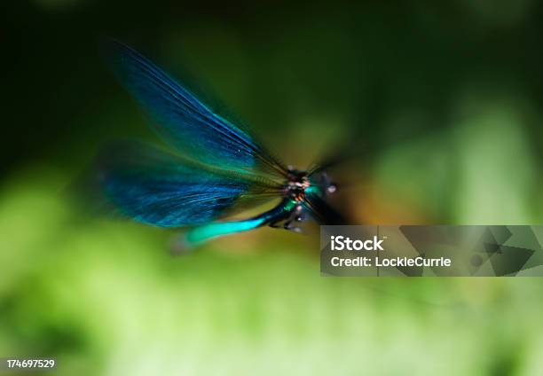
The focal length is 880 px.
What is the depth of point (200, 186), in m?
0.12
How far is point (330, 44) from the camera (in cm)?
13.3
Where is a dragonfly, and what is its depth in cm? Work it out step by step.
Pixel: (201, 164)
Edges: (102, 50), (338, 223)
Span in pixels = √((338 − 102)² + (223 − 50)²) = 293 px
True span ≈ 4.1 cm
Distance = focal length × true span / span in pixels = 880 × 4.1 / 293 = 12.3 cm
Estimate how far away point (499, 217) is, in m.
0.13
